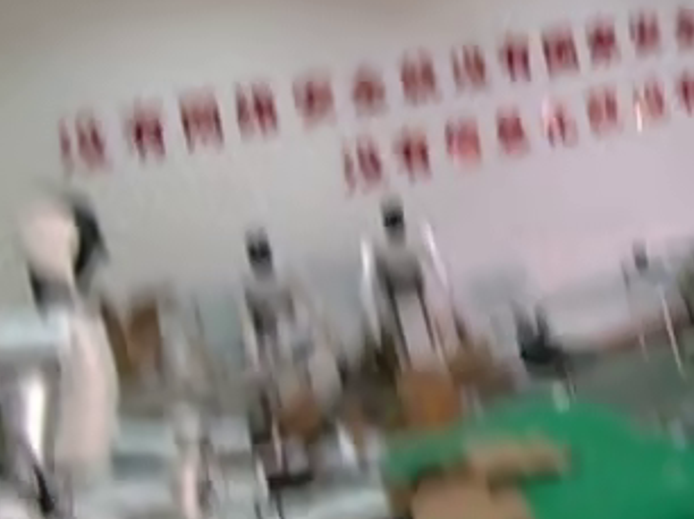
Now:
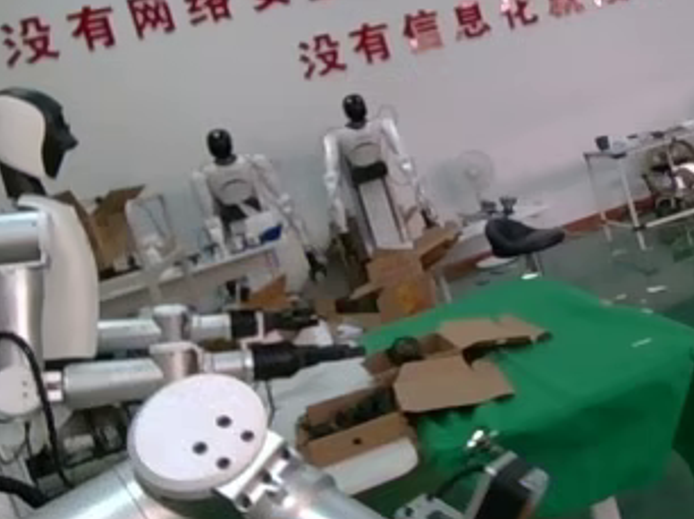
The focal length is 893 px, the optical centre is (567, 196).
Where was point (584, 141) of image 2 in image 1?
[622, 257]
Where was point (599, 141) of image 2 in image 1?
[638, 258]
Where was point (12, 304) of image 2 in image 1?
[26, 416]
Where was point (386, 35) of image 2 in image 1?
[427, 145]
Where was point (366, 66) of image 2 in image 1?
[406, 176]
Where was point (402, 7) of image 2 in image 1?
[444, 119]
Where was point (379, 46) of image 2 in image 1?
[421, 156]
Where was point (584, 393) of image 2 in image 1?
out of view
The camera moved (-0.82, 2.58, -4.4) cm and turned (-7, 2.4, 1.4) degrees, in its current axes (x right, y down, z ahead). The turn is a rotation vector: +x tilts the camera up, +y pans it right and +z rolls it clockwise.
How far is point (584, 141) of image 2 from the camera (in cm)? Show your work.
In image 1: (622, 257)
Lens distortion: small
Corrected for the turn = (622, 257) rotated by (7, -2.4, -1.4) degrees = (585, 147)
Parallax in y = 147 - 141 = 6 px, too small to triangulate
Depth ≈ 654.0 cm
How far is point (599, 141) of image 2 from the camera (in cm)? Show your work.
In image 1: (638, 258)
Lens distortion: small
Corrected for the turn = (638, 258) rotated by (7, -2.4, -1.4) degrees = (601, 147)
Parallax in y = 147 - 141 = 6 px, too small to triangulate
Depth ≈ 638.4 cm
